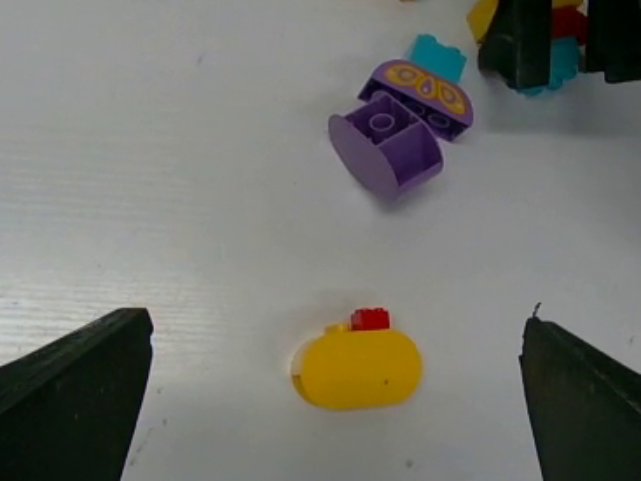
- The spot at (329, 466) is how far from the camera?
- approx. 14.3 inches
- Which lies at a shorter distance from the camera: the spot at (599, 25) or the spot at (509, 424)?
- the spot at (599, 25)
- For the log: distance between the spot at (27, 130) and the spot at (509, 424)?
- approx. 12.2 inches
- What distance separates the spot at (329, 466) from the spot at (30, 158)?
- approx. 8.8 inches
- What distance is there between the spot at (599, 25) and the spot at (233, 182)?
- approx. 8.1 inches
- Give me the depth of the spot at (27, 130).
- approx. 14.4 inches
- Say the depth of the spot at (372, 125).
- approx. 14.4 inches
